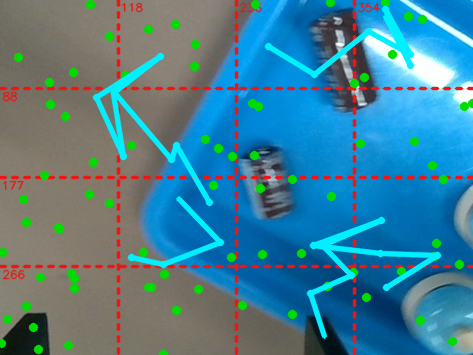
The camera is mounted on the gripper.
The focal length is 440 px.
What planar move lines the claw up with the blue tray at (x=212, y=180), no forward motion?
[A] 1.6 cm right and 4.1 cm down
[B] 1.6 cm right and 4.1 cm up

B

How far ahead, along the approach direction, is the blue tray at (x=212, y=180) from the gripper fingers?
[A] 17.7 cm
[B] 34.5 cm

A

